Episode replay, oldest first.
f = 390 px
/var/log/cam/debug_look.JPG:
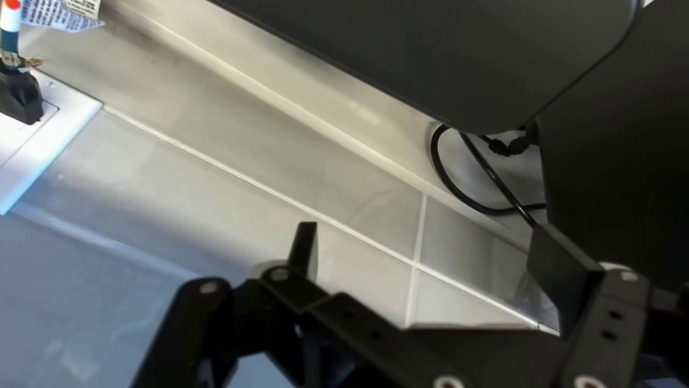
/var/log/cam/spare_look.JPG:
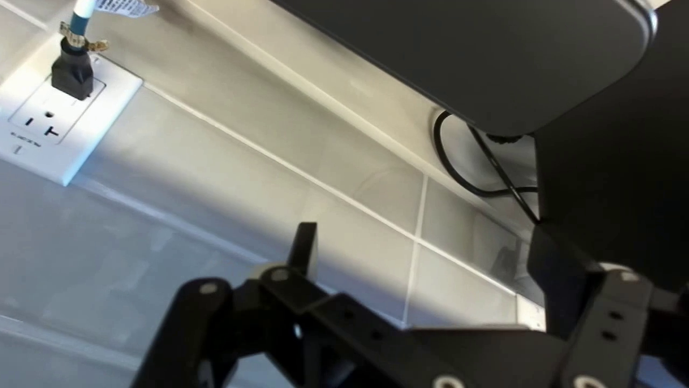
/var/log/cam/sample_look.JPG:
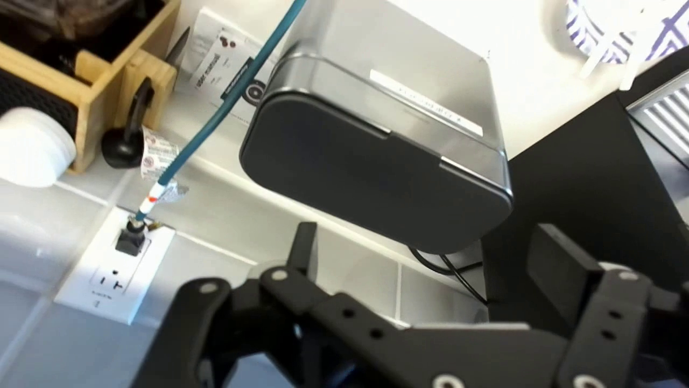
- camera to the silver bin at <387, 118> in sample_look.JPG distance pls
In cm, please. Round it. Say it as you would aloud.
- Thirty-one centimetres
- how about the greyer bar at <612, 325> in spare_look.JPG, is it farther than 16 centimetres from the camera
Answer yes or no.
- No
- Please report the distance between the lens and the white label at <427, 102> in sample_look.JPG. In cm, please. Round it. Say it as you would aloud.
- Thirty-five centimetres
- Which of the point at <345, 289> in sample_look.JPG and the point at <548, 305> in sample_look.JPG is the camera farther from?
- The point at <345, 289> in sample_look.JPG
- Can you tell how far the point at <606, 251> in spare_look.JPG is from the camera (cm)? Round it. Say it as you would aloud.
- Thirty-three centimetres
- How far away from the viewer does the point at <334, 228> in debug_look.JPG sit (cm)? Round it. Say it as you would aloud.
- Thirty-nine centimetres
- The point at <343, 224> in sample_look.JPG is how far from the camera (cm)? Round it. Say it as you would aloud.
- Fifty-nine centimetres
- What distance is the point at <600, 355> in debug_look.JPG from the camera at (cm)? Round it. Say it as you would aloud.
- Eight centimetres
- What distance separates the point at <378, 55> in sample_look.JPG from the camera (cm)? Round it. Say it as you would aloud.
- Thirty-seven centimetres
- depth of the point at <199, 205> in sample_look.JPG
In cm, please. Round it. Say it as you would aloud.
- Forty-nine centimetres
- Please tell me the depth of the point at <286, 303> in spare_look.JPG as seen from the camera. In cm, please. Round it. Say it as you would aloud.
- Ten centimetres
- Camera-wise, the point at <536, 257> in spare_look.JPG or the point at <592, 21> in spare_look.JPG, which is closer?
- The point at <536, 257> in spare_look.JPG
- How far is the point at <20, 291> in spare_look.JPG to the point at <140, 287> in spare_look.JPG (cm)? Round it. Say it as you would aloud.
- Seven centimetres
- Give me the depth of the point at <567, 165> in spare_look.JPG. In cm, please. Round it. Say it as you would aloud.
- Forty centimetres
